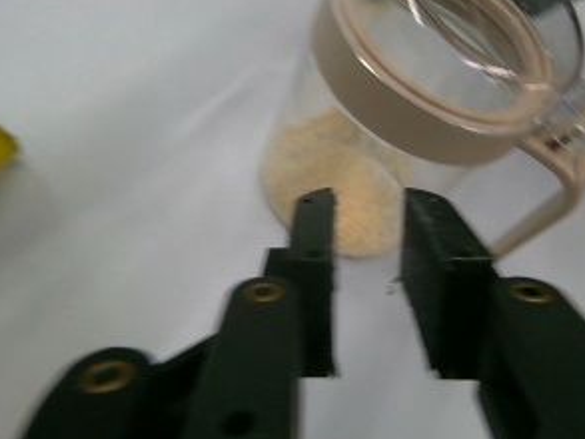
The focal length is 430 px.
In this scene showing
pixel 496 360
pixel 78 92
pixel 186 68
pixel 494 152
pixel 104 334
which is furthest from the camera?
pixel 186 68

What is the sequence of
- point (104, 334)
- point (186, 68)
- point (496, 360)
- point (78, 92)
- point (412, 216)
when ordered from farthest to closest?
point (186, 68), point (78, 92), point (104, 334), point (412, 216), point (496, 360)

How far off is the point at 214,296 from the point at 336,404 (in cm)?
6.2

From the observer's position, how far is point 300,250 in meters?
0.085

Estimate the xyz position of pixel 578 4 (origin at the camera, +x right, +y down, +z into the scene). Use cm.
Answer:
(25.4, -19.1, 36.4)

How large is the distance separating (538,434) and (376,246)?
0.147 m

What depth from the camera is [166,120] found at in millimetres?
201

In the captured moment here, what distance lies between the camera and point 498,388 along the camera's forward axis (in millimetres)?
65

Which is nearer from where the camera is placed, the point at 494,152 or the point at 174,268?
the point at 494,152

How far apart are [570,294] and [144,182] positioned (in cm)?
22.0

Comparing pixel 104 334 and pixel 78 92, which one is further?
pixel 78 92

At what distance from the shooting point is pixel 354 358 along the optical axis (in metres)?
0.174

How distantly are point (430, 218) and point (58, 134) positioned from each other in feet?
0.521

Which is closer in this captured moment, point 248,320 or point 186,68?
point 248,320

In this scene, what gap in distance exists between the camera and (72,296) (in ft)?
0.518

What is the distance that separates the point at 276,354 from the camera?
0.198 ft

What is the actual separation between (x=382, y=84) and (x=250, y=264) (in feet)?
0.310

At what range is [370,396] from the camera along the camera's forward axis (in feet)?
0.554

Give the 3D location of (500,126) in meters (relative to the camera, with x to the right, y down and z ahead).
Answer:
(0.061, -0.027, 0.122)

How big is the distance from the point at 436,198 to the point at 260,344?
0.064 metres

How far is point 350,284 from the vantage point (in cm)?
18.8

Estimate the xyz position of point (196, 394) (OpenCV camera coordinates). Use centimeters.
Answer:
(-1.2, 2.2, 5.5)

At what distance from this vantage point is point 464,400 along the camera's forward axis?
0.178 meters
